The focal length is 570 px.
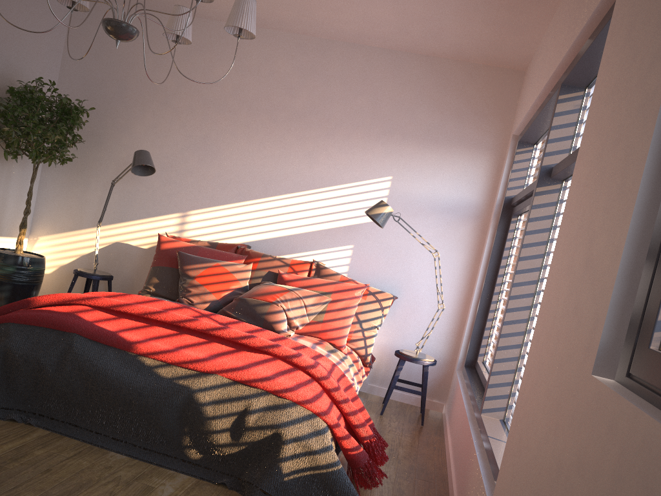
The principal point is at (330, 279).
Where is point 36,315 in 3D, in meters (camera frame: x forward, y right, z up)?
(3.05, -1.57, -0.19)

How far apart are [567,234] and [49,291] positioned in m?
5.01

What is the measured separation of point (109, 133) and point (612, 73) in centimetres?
466

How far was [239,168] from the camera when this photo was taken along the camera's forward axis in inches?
201

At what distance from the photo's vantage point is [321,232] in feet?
16.4

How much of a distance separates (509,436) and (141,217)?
165 inches

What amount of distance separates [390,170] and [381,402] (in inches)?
77.1

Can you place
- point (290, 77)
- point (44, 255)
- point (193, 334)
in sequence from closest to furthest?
point (193, 334) < point (290, 77) < point (44, 255)

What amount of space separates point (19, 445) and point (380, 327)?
9.02 feet

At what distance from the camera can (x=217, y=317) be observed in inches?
136

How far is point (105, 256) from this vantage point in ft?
17.6

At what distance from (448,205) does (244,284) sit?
182 centimetres

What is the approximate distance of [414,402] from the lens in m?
4.90

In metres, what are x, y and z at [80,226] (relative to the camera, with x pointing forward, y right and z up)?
(5.39, -2.36, 0.50)

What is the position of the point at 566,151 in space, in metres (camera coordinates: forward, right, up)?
(3.01, 1.24, 0.67)

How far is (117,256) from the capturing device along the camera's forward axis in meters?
5.34

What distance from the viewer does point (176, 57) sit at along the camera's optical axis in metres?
5.18

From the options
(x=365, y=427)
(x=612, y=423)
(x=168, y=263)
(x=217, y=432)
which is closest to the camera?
(x=612, y=423)

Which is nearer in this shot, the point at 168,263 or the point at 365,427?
the point at 365,427

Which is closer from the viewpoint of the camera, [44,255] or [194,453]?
[194,453]

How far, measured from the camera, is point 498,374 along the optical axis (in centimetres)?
311

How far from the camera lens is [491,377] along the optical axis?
10.2ft

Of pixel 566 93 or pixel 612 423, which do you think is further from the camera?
pixel 566 93
